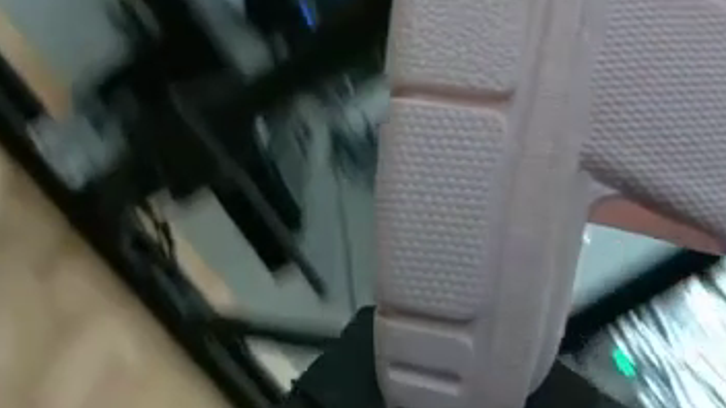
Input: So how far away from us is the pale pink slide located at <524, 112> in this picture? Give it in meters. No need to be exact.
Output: 0.07 m
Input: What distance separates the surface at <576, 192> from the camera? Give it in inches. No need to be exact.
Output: 3 in
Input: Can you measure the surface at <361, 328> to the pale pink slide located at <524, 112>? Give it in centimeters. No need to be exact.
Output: 4 cm
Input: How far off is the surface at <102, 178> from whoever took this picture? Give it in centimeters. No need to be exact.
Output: 58 cm
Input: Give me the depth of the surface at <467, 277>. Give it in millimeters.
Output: 73 mm
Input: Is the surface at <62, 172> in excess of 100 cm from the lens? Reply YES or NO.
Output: NO
